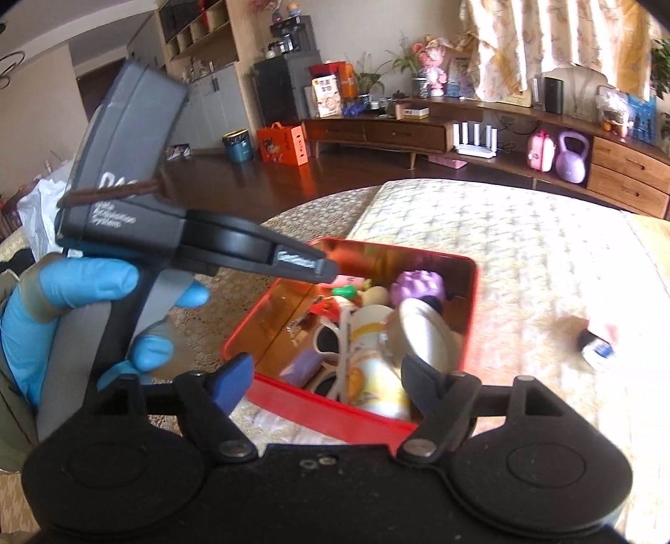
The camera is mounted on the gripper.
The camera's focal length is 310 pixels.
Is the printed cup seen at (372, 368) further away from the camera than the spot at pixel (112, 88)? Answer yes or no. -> Yes.
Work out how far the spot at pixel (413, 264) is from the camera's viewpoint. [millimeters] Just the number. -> 316
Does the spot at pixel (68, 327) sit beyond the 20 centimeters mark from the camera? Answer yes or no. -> No.
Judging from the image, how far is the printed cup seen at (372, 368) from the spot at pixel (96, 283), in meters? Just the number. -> 0.18
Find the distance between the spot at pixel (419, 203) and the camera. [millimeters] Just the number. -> 495
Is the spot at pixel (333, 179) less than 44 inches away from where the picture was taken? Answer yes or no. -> No.
